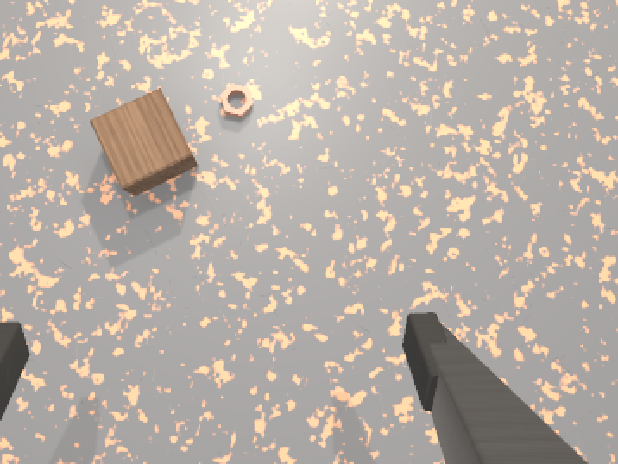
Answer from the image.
(1) The nut @ (x=237, y=92) or the cube @ (x=144, y=144): which one is farther away from the camera?
Solution: nut
(2) How far does pixel (x=397, y=263) lie from the point of view of this shot in millimeters? Roughly is fine. Leave out the unit.
Solution: 299
(3) How far is pixel (x=415, y=214) from me, looking through this camera in millimeters? Roughly is fine. Leave out the unit.
Solution: 302
(4) What distance is pixel (x=434, y=56) from the camera at in millimeters? Roughly is fine. Leave out the unit.
Solution: 306
